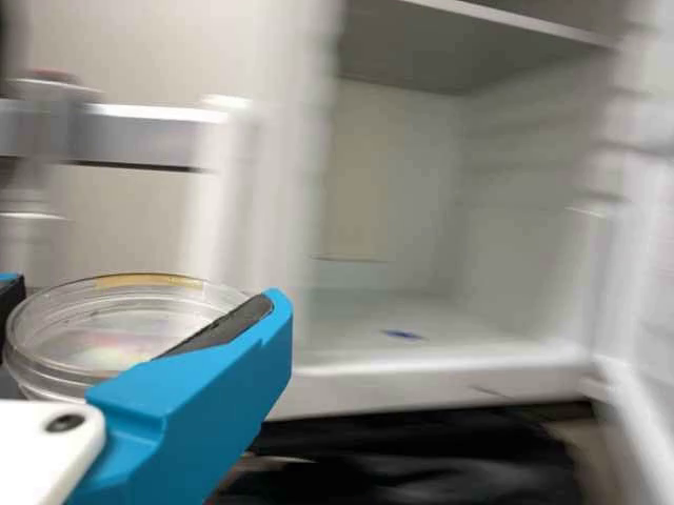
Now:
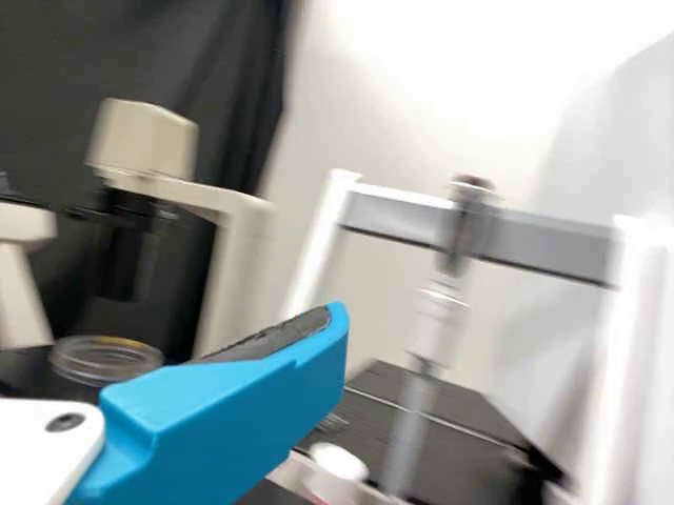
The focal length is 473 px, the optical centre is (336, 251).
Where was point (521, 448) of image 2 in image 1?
hidden
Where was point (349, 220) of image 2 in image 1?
out of view
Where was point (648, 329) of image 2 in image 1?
[246, 210]
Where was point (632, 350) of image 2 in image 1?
[232, 233]
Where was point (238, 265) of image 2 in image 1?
out of view
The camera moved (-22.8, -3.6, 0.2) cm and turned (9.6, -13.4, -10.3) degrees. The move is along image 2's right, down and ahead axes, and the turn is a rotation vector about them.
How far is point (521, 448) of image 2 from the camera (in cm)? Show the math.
In image 1: hidden, so can't triangulate
Depth ≈ 56.0 cm
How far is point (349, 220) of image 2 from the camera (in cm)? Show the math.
In image 1: out of view, so can't triangulate
Depth ≈ 43.9 cm
